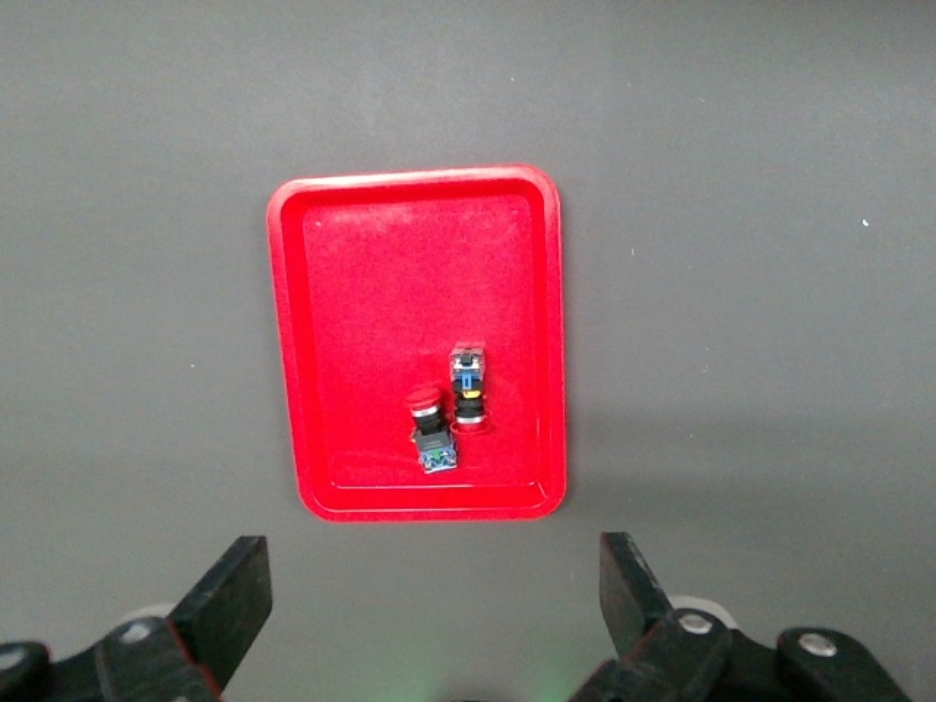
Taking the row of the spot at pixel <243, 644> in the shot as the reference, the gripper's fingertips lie above it.
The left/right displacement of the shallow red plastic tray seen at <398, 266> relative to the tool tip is 61 mm left.
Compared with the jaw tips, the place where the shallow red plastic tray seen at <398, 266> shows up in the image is higher.
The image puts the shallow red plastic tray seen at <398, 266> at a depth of 545 mm.
